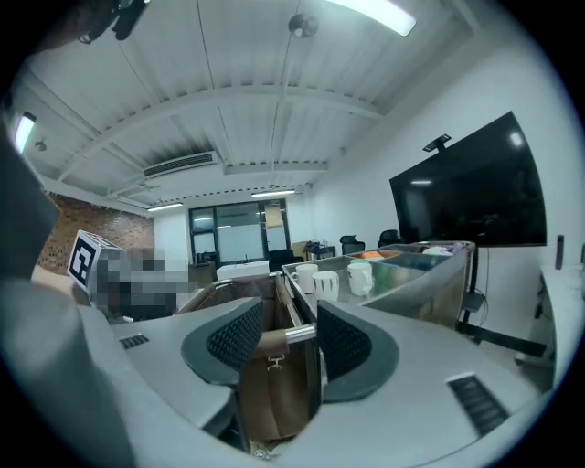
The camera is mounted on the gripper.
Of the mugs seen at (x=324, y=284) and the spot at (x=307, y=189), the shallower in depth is the mugs seen at (x=324, y=284).
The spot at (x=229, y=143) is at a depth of 2.0 m.
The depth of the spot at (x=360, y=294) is 0.4 m.
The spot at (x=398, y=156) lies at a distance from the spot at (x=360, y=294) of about 2.0 m.
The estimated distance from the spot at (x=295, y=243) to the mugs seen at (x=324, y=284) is 4.1 m.
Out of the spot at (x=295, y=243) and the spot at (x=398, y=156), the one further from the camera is the spot at (x=295, y=243).
